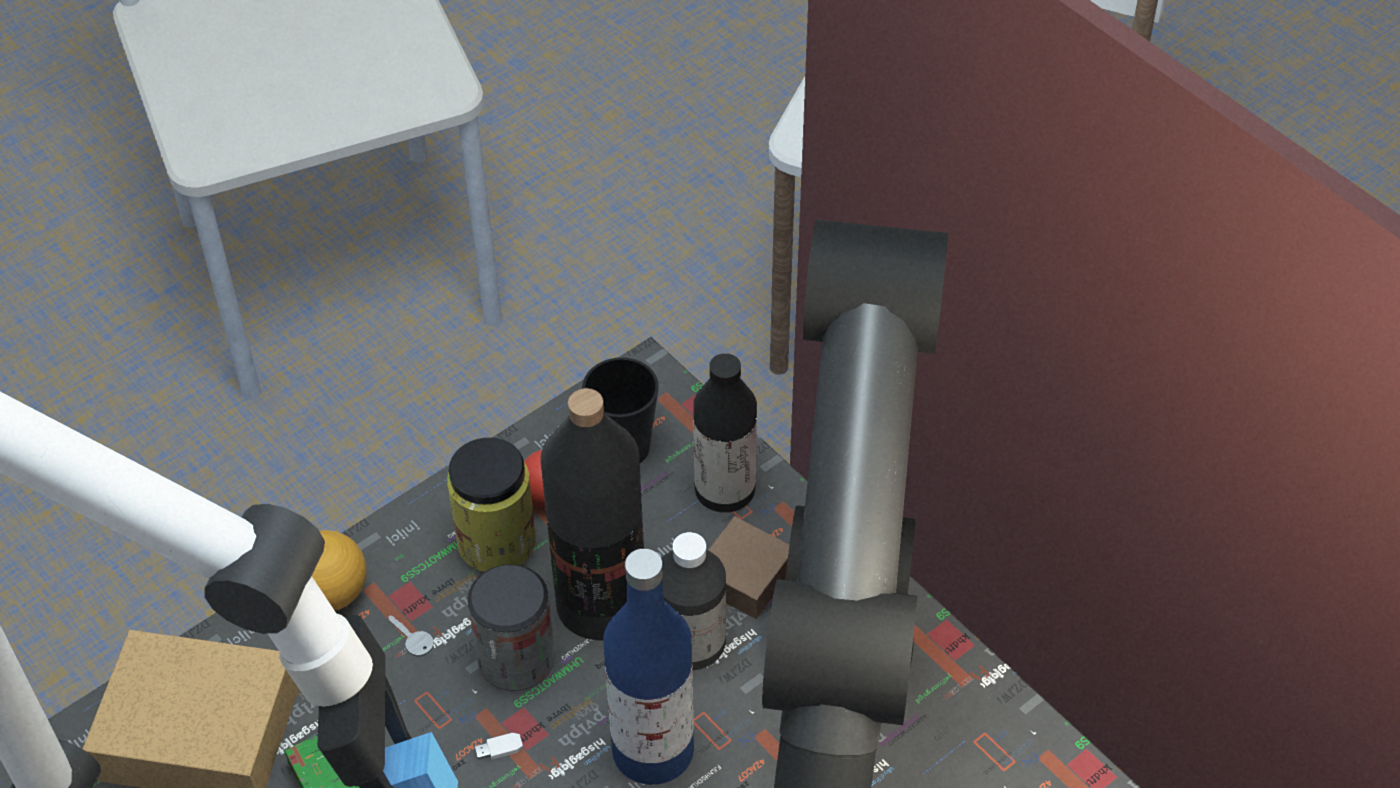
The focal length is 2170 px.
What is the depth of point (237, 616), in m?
1.423
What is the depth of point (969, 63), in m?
1.992
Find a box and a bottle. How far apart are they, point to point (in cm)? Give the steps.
Box: at (191, 714), depth ~ 196.8 cm
Bottle: at (725, 438), depth ~ 208.0 cm
Offset across the image ~ 54.6 cm
Depth offset = 208.0 - 196.8 = 11.2 cm
Total distance = sqrt(offset across the image**2 + depth offset**2) = sqrt(54.6**2 + 11.2**2) = 55.7 cm
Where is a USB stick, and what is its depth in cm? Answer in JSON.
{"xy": [500, 746], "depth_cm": 200.1}
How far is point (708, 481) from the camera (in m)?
2.141
